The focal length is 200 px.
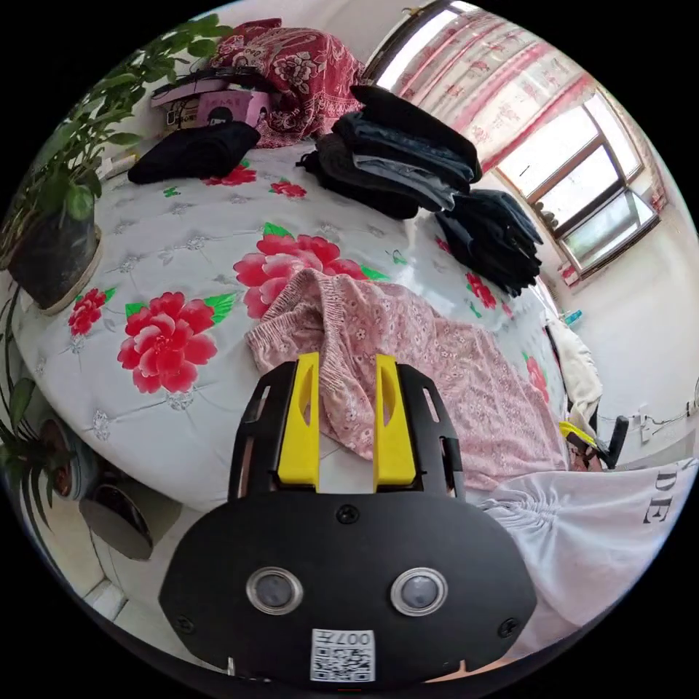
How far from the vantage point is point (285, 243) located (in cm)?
30.3

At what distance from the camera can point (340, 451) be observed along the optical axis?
8.65 inches

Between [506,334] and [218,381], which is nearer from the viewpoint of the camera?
[218,381]

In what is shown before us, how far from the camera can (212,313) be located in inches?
8.71

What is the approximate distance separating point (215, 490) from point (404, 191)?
0.669 metres

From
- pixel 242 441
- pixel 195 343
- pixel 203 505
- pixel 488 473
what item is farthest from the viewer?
pixel 488 473

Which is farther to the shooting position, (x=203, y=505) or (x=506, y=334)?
(x=506, y=334)

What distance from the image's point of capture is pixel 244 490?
56mm

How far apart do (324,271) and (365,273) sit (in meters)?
0.079

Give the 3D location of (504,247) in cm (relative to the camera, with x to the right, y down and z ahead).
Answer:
(51.1, -35.7, 51.0)

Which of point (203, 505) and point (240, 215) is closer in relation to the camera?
point (203, 505)

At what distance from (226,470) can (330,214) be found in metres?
0.484

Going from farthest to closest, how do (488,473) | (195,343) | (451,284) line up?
1. (451,284)
2. (488,473)
3. (195,343)

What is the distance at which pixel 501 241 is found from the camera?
1.602 feet

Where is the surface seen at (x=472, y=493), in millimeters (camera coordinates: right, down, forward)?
(212, 240, 270)

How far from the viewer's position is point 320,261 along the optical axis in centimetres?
31.7

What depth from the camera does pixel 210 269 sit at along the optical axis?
0.237 metres

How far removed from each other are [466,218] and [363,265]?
520mm

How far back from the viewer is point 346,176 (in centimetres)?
37.1

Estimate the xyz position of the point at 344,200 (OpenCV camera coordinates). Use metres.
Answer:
(-0.019, -0.392, 0.433)

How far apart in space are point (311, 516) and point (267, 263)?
31.7 centimetres

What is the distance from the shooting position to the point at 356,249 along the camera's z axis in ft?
1.209

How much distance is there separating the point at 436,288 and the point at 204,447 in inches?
19.96
